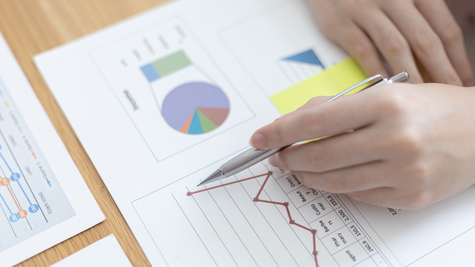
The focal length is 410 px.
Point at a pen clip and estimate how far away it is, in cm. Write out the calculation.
Position in the image: (354, 87)
Edges: (321, 103), (381, 74)
Apparent size = √((381 − 321)² + (103 − 74)²) = 67 px
Actual size ≈ 3.9 cm
Distance = focal length × actual size ÷ apparent size = 410 × 3.9 ÷ 67 = 23.9 cm
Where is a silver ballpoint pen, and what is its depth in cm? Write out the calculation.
Position in the image: (262, 155)
Edges: (198, 185), (404, 71)
Apparent size = √((404 − 198)² + (185 − 71)²) = 235 px
Actual size ≈ 13.0 cm
Distance = focal length × actual size ÷ apparent size = 410 × 13.0 ÷ 235 = 22.7 cm
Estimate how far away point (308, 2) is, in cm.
31.8
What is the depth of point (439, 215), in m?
0.232
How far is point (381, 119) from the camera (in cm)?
19.9
